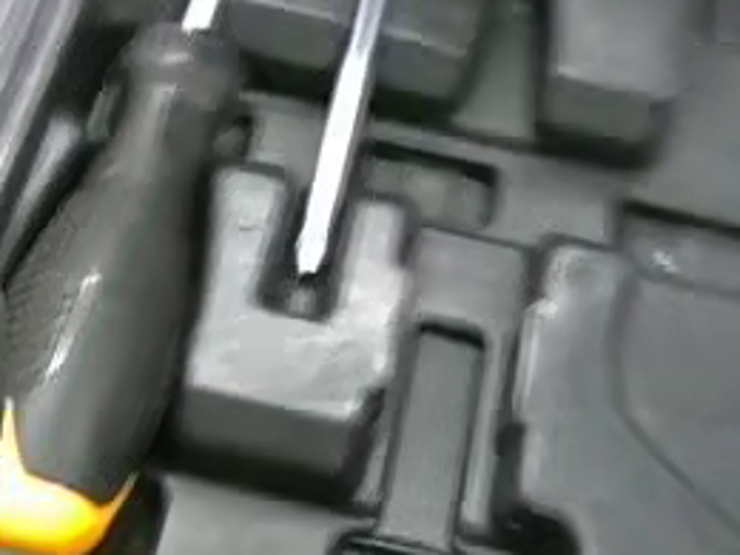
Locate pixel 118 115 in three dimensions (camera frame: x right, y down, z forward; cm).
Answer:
(-4.1, -2.6, 18.2)

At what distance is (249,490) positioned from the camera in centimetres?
15.9

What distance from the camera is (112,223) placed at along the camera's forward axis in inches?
6.67

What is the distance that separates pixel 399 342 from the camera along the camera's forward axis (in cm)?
17.1

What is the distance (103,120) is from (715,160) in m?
0.105

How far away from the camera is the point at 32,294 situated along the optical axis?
0.163 metres

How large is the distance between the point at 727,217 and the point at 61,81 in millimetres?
113

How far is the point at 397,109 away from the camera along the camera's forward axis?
0.648ft

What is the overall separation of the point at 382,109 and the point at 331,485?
0.071 meters

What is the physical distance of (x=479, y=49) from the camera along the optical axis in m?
0.204

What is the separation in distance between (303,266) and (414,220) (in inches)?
0.84

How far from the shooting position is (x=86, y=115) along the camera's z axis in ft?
0.603

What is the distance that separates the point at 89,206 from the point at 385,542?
0.068 metres

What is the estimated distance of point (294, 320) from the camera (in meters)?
0.168

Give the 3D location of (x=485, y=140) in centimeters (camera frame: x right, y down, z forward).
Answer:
(2.0, -2.3, 19.7)

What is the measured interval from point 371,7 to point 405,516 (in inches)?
3.52

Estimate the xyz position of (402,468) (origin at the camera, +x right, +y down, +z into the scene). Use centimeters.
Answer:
(0.5, 2.8, 16.2)

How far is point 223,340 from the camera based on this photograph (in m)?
0.163
